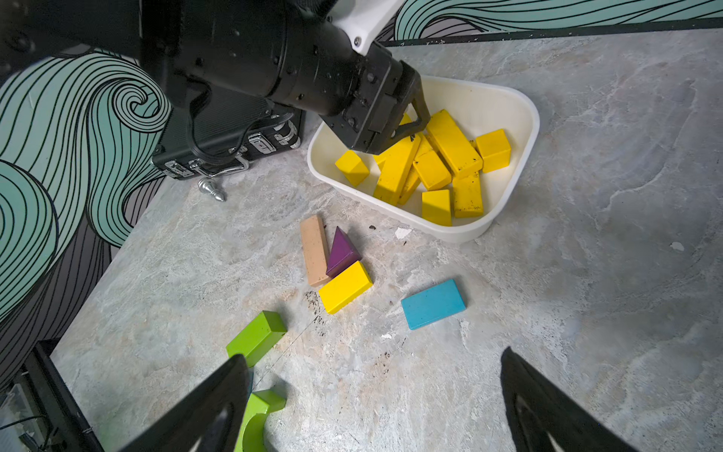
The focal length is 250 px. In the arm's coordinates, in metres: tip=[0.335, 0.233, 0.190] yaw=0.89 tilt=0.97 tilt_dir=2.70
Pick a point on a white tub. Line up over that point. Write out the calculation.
White tub: at (480, 98)
Going straight down, the gripper lands at: (429, 363)
Error right in the picture ≈ 0.090 m
Error up in the picture ≈ 0.248 m
Picture right, in the arm's axes = (cos(yaw), sin(yaw)) = (cos(0.89), sin(0.89)) = (0.629, 0.777)
Picture up, in the arm's axes = (-sin(yaw), cos(yaw)) = (-0.777, 0.629)
Move = error right · picture right + error up · picture up = 0.090 · (0.629, 0.777) + 0.248 · (-0.777, 0.629) = (-0.136, 0.226) m
Target = tip + move = (0.335, 0.233) + (-0.136, 0.226) = (0.199, 0.459) m
Distance to move = √((-0.136)² + 0.226²) = 0.264 m
Lined up already (within 0.02 m)? 0.264 ≥ 0.02, so no
